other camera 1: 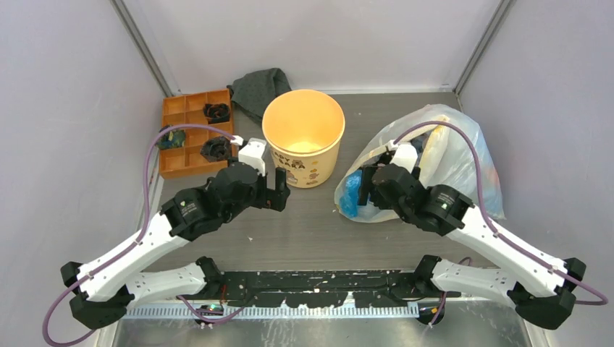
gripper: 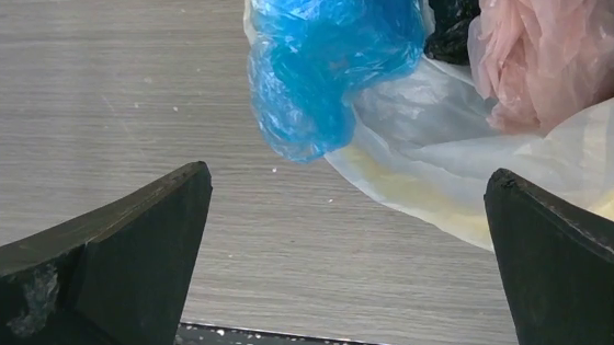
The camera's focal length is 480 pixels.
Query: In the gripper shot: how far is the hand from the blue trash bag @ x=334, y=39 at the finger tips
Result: 11.8 cm
